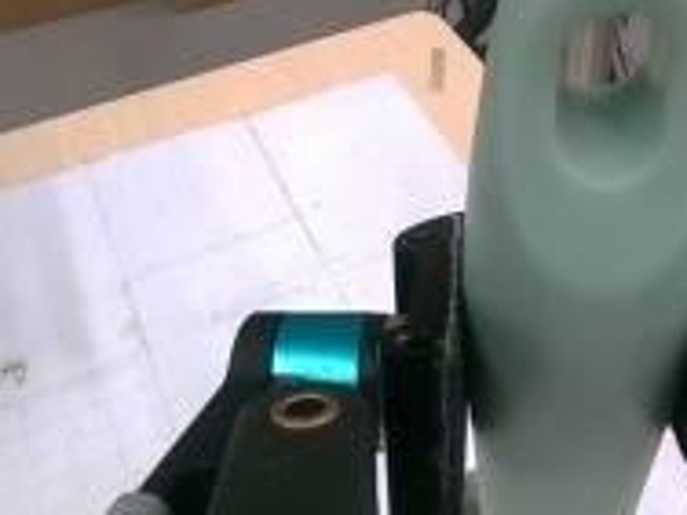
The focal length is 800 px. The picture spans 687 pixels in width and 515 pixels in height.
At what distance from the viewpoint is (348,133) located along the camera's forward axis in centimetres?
65.6

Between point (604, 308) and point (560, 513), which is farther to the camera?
point (560, 513)

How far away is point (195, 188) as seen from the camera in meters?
0.633

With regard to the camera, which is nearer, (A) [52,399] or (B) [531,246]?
(B) [531,246]

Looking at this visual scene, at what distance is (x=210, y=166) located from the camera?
2.126 feet

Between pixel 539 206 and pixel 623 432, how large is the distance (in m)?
0.033

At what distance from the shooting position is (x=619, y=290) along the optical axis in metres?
0.075

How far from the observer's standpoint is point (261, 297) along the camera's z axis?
1.818 feet

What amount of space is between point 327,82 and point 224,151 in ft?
0.426

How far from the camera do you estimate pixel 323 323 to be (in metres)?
0.086

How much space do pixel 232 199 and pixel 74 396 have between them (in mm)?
181

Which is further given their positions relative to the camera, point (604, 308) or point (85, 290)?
point (85, 290)

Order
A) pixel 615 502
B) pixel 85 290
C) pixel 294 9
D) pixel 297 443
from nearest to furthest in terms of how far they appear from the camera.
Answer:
pixel 297 443, pixel 615 502, pixel 85 290, pixel 294 9

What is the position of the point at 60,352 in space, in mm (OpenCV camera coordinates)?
(-177, 61, 546)

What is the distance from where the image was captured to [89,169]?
26.06 inches

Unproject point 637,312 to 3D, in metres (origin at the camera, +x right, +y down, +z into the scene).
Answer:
(0.030, 0.006, 0.076)

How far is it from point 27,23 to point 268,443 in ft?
7.066

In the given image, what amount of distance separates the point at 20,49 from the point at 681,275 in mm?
2085

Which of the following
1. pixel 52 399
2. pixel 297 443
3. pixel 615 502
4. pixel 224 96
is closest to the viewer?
pixel 297 443

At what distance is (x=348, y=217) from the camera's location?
0.592 m

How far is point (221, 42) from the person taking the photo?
1908 millimetres

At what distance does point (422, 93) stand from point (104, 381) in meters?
0.355

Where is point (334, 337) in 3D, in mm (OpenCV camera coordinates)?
(-1, 8, 83)
